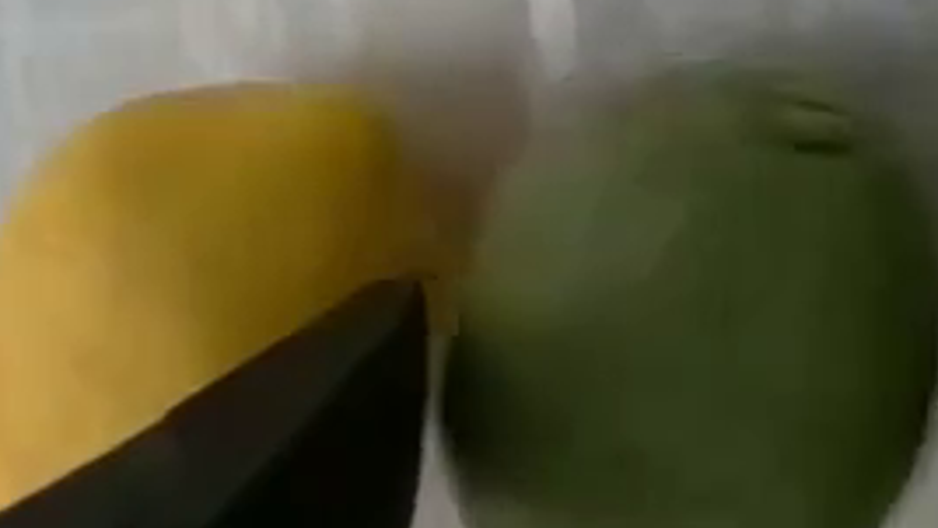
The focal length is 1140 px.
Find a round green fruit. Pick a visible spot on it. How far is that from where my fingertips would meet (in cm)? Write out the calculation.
Where the fingertips would meet: pixel (686, 334), depth ≈ 11.0 cm
Round green fruit: pixel (694, 375), depth ≈ 9.1 cm
Ahead = object depth − fingertip depth = 9.1 − 11.0 = -1.9 cm
Right of the fingertips ≈ -0.1 cm
Down from the fingertips ≈ 0.0 cm
Straight-line distance = √(ahead² + right² + down²) = √((-1.9)² + (-0.1)² + 0.0²) = 1.9 cm
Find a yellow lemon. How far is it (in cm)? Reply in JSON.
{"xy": [155, 319], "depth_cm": 10.4}
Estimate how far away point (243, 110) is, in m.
0.12
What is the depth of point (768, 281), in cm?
9.1
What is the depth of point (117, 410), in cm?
10.3
